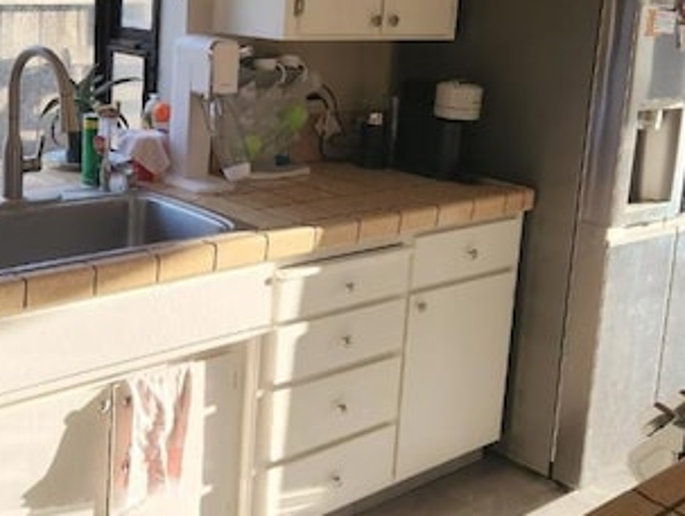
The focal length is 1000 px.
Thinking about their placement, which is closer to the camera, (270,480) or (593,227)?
(270,480)

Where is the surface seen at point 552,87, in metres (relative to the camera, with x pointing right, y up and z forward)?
(0.59, 0.49, 2.90)

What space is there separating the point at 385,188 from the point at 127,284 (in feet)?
3.29

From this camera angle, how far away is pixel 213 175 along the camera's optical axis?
8.94ft

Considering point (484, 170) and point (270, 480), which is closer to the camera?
point (270, 480)

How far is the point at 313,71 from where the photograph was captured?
3035mm

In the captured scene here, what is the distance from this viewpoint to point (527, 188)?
9.76 feet

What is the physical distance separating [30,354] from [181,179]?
2.90 feet

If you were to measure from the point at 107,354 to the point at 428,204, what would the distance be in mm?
1005

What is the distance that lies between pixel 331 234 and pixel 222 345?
37 cm

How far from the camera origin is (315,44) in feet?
10.0

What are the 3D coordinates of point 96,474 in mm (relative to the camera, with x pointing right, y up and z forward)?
(-517, -451, 2096)

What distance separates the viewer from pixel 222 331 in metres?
2.23

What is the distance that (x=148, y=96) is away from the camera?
9.21ft

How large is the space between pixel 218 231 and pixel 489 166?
1086 millimetres

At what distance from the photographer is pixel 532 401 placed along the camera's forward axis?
3175 mm

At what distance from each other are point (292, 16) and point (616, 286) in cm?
121

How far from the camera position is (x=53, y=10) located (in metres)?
2.66

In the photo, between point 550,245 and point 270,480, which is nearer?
point 270,480

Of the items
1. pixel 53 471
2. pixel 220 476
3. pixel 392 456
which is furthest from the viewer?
pixel 392 456

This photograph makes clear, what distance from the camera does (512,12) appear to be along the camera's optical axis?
294 cm

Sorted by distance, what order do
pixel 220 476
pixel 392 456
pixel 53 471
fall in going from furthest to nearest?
pixel 392 456 → pixel 220 476 → pixel 53 471

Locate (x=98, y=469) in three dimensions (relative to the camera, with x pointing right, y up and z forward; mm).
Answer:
(-513, -441, 2096)
